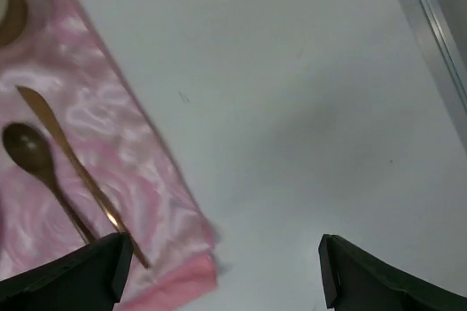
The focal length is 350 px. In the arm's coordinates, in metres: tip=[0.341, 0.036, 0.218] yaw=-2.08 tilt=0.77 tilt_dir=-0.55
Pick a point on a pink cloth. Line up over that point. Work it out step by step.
Pink cloth: at (58, 58)
Spot straight below the gripper: (225, 198)
Error right in the picture ≈ -0.152 m
Error up in the picture ≈ 0.131 m
Picture right, in the arm's axes = (cos(yaw), sin(yaw)) = (cos(-2.08), sin(-2.08)) = (-0.487, -0.873)
Picture up, in the arm's axes = (-sin(yaw), cos(yaw)) = (0.873, -0.487)
Move = error right × picture right + error up × picture up = -0.152 × (-0.487, -0.873) + 0.131 × (0.873, -0.487) = (0.188, 0.069) m
Target = tip + move = (0.341, 0.036) + (0.188, 0.069) = (0.529, 0.105) m
Distance to move = √(0.188² + 0.069²) = 0.200 m
Lined up before the move (within 0.02 m)? 0.200 ≥ 0.02, so no
